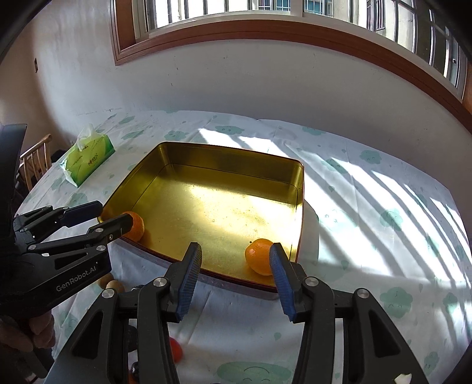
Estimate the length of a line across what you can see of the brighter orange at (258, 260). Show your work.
Physical size ≈ 3.7 cm
Edge pixels: (258, 274), (259, 238)
Apparent size = √((259 − 258)² + (274 − 238)²) = 36 px
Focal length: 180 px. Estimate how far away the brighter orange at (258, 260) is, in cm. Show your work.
Distance from the camera = focal length × physical size ÷ apparent size = 180 × 3.7 ÷ 36 = 18.5 cm
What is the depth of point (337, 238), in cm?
21.1
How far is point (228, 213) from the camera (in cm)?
24.5
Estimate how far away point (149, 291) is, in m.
0.066
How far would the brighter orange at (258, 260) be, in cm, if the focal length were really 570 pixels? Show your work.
Distance from the camera = focal length × physical size ÷ apparent size = 570 × 3.7 ÷ 36 = 58.6 cm
